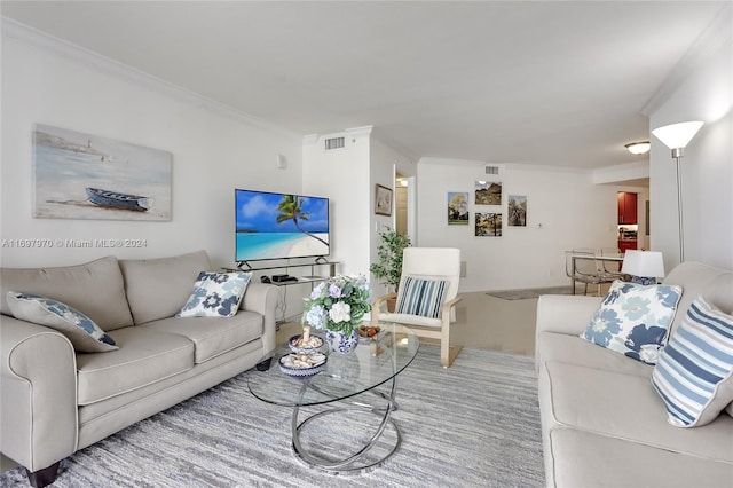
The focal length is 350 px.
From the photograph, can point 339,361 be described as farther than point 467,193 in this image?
No

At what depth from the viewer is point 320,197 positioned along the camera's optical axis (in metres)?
4.46

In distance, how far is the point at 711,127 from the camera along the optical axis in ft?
8.06

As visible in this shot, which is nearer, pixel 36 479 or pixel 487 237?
pixel 36 479

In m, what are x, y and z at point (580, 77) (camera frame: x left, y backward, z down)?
(-1.83, -2.97, -1.43)

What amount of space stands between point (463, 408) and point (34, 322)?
7.65ft

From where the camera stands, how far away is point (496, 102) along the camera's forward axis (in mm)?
3531

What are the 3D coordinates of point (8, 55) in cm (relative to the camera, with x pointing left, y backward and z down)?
(226, -219, -119)

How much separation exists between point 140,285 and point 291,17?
210 centimetres

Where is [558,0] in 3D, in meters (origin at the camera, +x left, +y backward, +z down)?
(-1.09, -1.97, -1.38)

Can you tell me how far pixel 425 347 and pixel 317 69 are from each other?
2.62m

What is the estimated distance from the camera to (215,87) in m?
3.15

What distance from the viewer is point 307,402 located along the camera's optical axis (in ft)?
4.75

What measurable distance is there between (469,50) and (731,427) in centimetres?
248

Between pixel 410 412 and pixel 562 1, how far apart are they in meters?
2.55

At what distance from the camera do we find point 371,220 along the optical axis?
14.8ft

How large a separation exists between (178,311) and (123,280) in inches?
17.0

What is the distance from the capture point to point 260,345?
8.67ft

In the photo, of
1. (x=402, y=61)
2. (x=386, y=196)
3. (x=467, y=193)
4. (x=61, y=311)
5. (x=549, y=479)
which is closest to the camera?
(x=549, y=479)

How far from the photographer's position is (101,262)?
2.38 m

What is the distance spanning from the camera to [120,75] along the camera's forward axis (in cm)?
275

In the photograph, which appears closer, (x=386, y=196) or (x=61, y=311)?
(x=61, y=311)

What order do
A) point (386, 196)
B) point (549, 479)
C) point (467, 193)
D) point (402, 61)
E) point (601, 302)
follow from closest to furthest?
point (549, 479) < point (601, 302) < point (402, 61) < point (386, 196) < point (467, 193)
